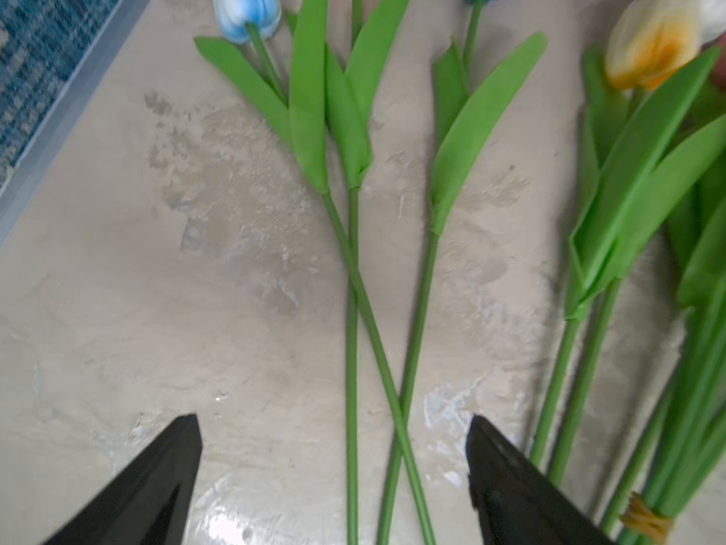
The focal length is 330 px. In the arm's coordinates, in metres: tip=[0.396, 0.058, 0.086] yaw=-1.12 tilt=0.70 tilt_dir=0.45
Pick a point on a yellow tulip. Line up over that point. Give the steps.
Yellow tulip: pixel (656, 34)
Spot straight below the gripper: (327, 393)
Gap right in the picture: about 0.151 m
Gap up in the picture: about 0.148 m
Picture right, in the arm's axes = (cos(yaw), sin(yaw)) = (cos(-1.12), sin(-1.12)) = (0.436, -0.900)
Picture up, in the arm's axes = (-sin(yaw), cos(yaw)) = (0.900, 0.436)
Move = gap right * picture right + gap up * picture up = 0.151 * (0.436, -0.900) + 0.148 * (0.900, 0.436) = (0.199, -0.071) m
Target = tip + move = (0.396, 0.058) + (0.199, -0.071) = (0.595, -0.013) m
Distance to move = sqrt(0.199^2 + (-0.071)^2) = 0.211 m
Already lined up (within 0.02 m)? 0.211 >= 0.02, so no
